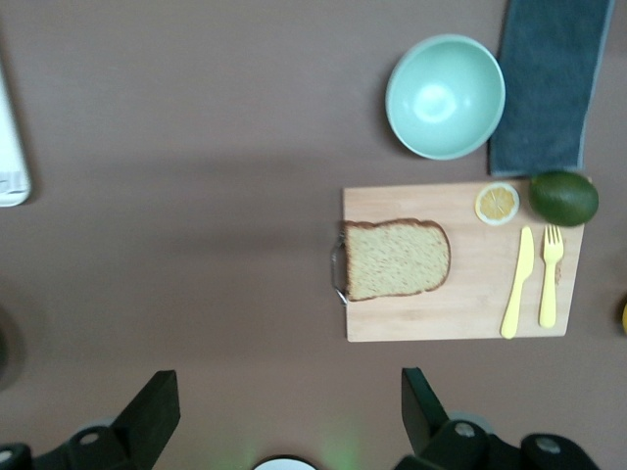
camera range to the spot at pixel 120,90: 486mm
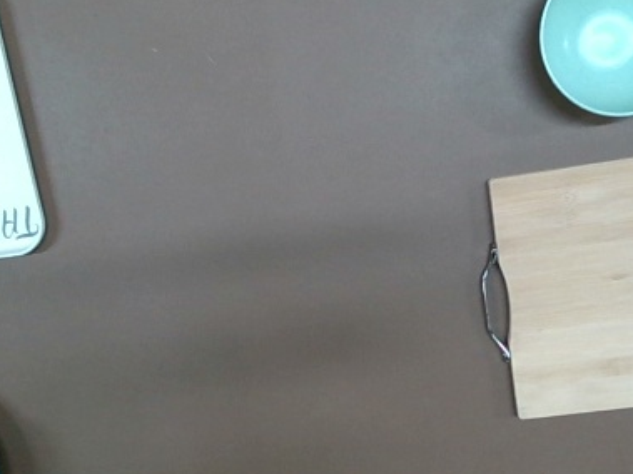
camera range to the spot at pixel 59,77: 641mm
